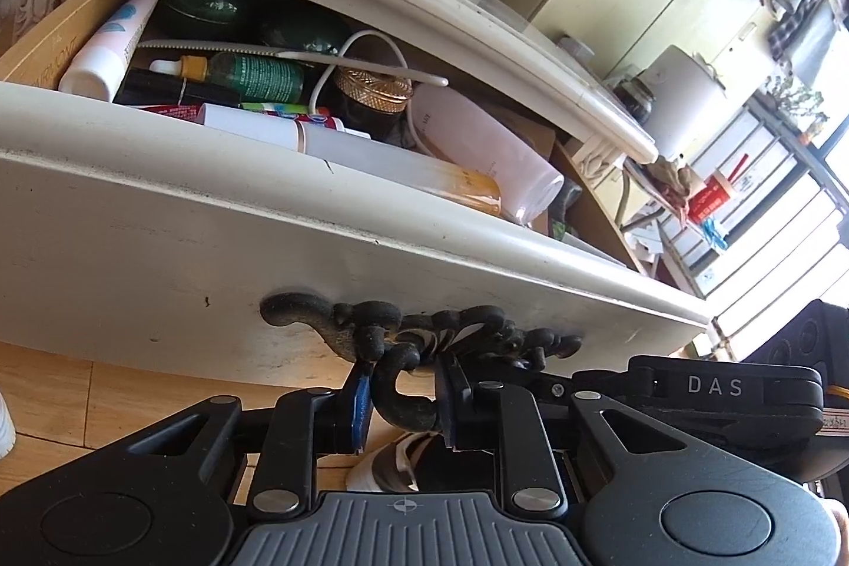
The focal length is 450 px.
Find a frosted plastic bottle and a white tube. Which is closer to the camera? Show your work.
Frosted plastic bottle: at (451, 126), depth ≈ 28.8 cm
White tube: at (95, 72), depth ≈ 14.7 cm
Compare the depths: 14.7 < 28.8
Answer: white tube
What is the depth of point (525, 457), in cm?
7.2
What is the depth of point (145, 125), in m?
0.079
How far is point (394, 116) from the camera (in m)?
0.276
